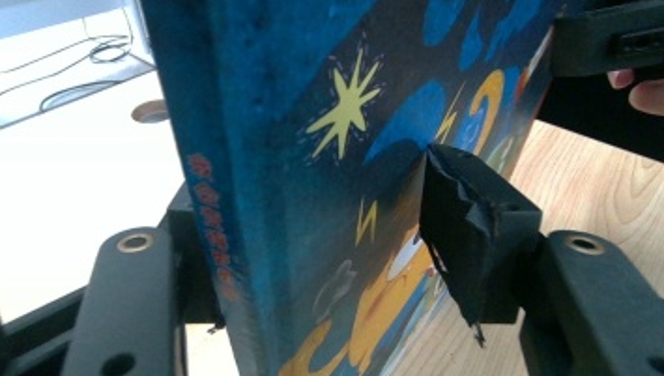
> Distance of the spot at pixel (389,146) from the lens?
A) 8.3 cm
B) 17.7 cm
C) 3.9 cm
A
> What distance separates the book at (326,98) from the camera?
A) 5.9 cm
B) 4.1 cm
A
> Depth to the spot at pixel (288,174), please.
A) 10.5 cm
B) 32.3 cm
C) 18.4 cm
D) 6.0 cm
D
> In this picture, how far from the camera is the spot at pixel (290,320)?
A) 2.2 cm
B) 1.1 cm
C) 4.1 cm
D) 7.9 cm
D
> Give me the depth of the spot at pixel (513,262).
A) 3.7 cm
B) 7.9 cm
B
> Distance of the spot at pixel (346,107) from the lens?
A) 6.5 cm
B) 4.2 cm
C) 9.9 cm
A
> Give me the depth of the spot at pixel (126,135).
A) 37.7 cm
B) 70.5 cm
A
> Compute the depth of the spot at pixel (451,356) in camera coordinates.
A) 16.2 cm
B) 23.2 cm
B
